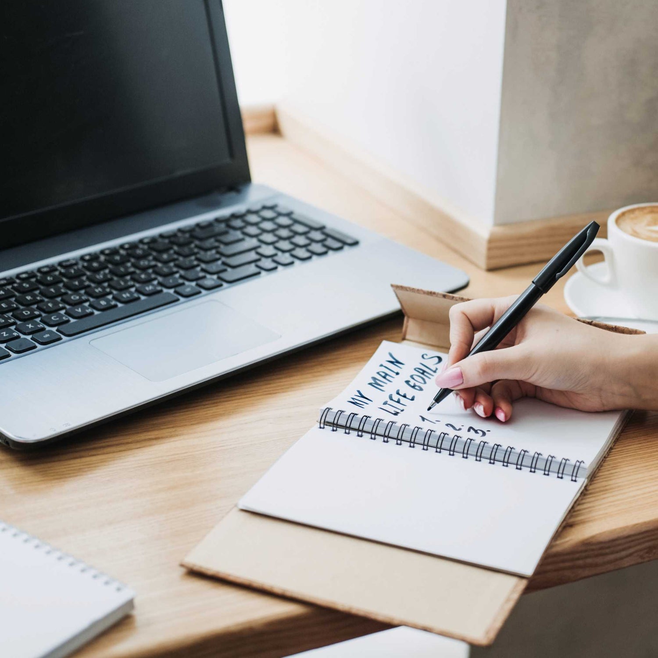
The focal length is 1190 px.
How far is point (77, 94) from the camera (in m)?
0.818
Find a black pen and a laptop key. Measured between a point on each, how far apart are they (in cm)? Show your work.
Black pen: pixel (531, 295), depth ≈ 64.8 cm
Laptop key: pixel (118, 314), depth ≈ 72.6 cm
Difference across the image ≈ 23.8 cm
Depth difference = 72.6 − 64.8 = 7.8 cm
Straight-line distance = √(difference across the image² + depth difference²) = √(23.8² + 7.8²) = 25.0 cm
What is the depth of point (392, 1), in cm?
88.5
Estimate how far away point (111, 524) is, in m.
0.583
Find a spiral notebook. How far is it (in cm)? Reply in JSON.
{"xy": [410, 496], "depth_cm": 57.9}
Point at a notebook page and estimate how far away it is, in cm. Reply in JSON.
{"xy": [414, 498], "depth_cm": 57.7}
